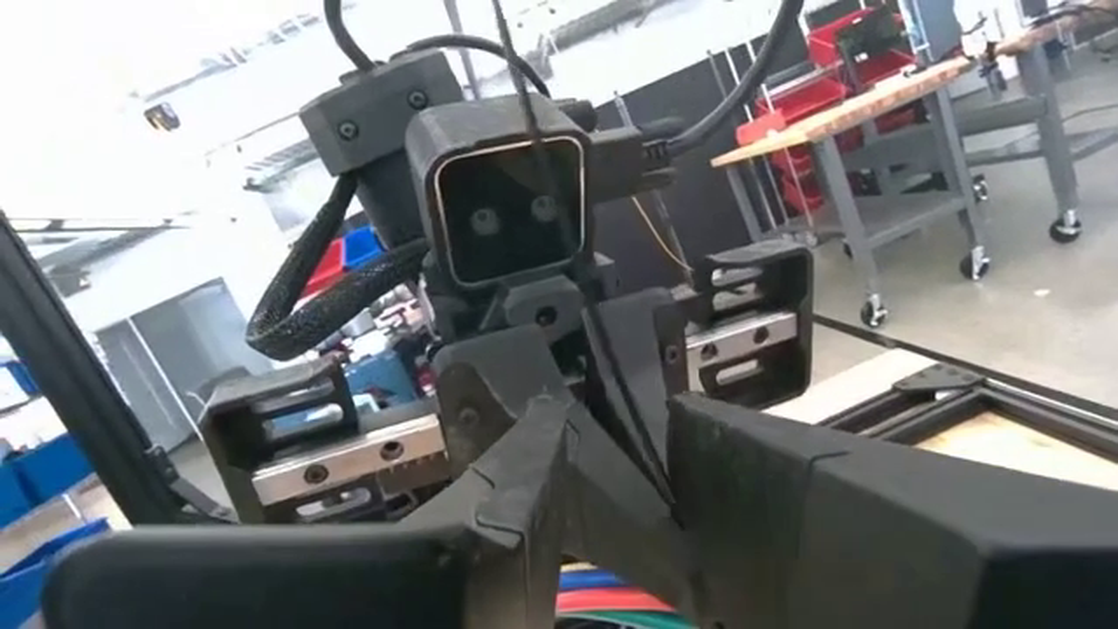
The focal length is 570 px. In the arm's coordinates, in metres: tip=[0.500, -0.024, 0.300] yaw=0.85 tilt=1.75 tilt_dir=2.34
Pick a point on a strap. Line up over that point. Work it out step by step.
Strap: at (629, 411)
Spot straight below the gripper: (656, 503)
Offset right in the picture ≈ 0.002 m
Offset up in the picture ≈ 0.025 m
Picture right, in the arm's axes = (cos(yaw), sin(yaw)) = (cos(0.85), sin(0.85)) = (0.660, 0.751)
Picture up, in the arm's axes = (-sin(yaw), cos(yaw)) = (-0.751, 0.660)
Move = offset right · picture right + offset up · picture up = 0.002 · (0.660, 0.751) + 0.025 · (-0.751, 0.660) = (-0.017, 0.018) m
New position = tip + move = (0.500, -0.024) + (-0.017, 0.018) = (0.483, -0.006) m
Length of the move = √((-0.017)² + 0.018²) = 0.025 m
Lined up to begin with (within 0.02 m)? 0.025 ≥ 0.02, so no
